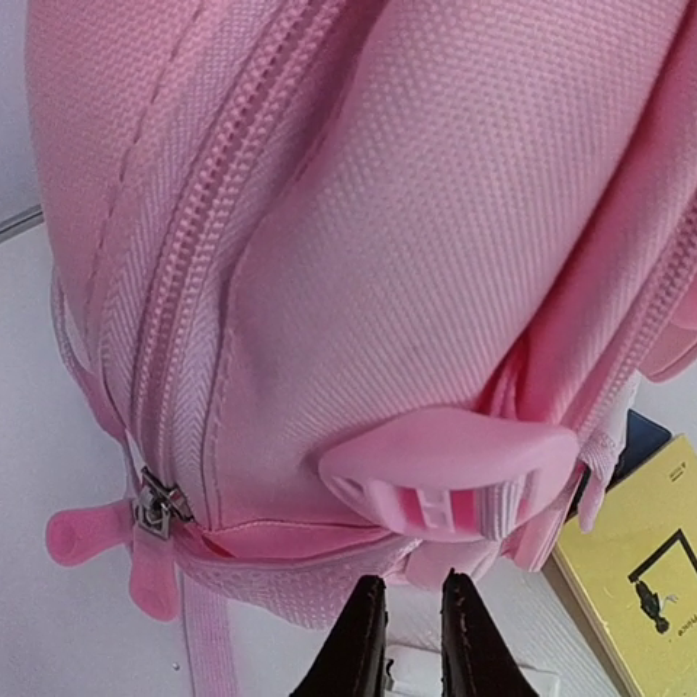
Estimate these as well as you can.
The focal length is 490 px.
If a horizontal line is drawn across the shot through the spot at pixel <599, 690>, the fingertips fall above it.
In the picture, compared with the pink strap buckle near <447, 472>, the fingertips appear lower.
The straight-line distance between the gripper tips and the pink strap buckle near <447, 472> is 36 millimetres.
